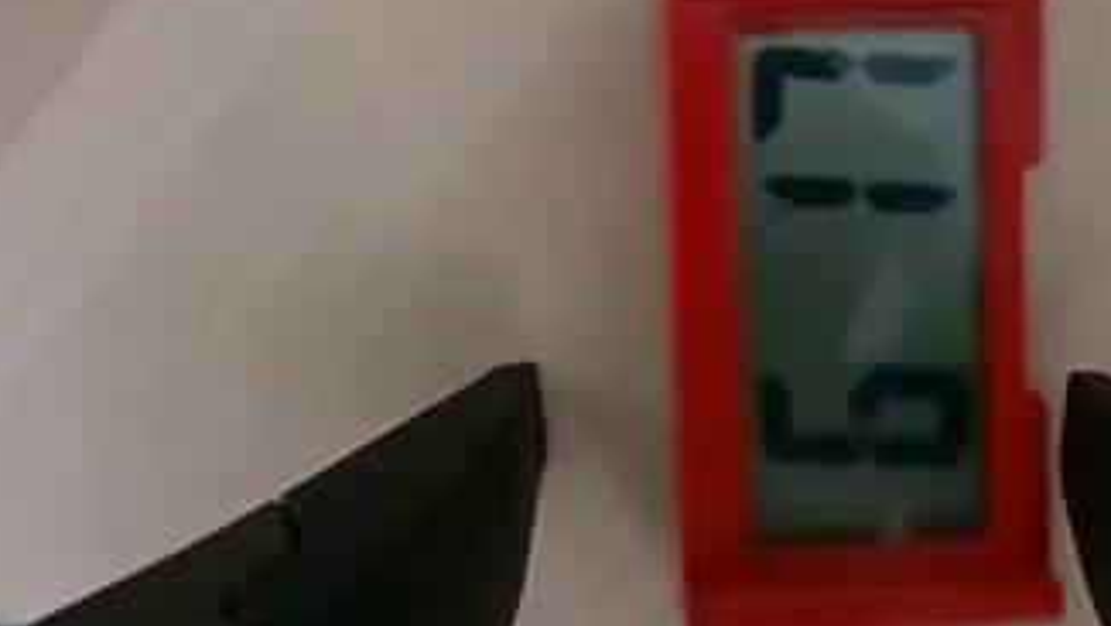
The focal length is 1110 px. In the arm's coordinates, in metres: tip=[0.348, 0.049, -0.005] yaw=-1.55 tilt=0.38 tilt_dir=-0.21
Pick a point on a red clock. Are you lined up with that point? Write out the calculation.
Red clock: at (863, 285)
Going straight down, the gripper lands at: (795, 417)
Offset right in the picture ≈ 0.004 m
Offset up in the picture ≈ 0.013 m
Picture right, in the arm's axes = (cos(yaw), sin(yaw)) = (cos(-1.55), sin(-1.55)) = (0.021, -1.000)
Picture up, in the arm's axes = (-sin(yaw), cos(yaw)) = (1.000, 0.021)
Move = offset right * picture right + offset up * picture up = 0.004 * (0.021, -1.000) + 0.013 * (1.000, 0.021) = (0.013, -0.004) m
Target = tip + move = (0.348, 0.049) + (0.013, -0.004) = (0.361, 0.045) m
Length of the move = sqrt(0.013^2 + (-0.004)^2) = 0.014 m
Lined up (within 0.02 m)? 0.014 < 0.02, so yes
